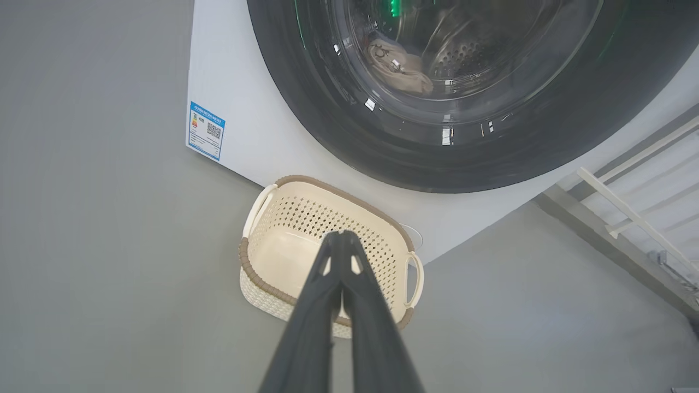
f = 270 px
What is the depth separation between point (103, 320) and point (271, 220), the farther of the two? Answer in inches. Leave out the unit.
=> 6.7
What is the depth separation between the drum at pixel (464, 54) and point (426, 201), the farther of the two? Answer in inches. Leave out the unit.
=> 4.8
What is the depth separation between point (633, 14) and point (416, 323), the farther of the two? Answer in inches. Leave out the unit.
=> 12.9
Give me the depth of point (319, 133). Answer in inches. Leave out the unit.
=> 15.5
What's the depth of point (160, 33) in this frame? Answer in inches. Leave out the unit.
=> 27.7
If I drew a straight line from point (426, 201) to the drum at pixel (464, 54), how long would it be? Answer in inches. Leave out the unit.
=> 9.6
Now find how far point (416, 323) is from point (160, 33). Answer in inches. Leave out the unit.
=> 38.9
